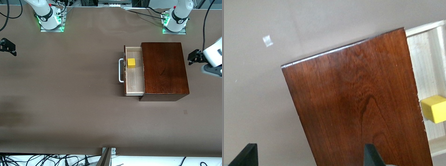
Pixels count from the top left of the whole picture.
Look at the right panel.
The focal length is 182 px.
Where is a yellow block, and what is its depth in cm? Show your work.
Position in the image: (437, 109)
Edges: (433, 95), (440, 122)
Size in the image = sqrt((440 - 433)**2 + (122 - 95)**2) = 28 px
True size ~ 7.0 cm
Depth = focal length * true size / size in the image = 182 * 7.0 / 28 = 45.5 cm
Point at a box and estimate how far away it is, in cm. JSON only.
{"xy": [358, 108], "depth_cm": 38.4}
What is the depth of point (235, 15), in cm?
53.8
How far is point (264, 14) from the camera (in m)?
0.54
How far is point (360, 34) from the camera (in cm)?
55.6
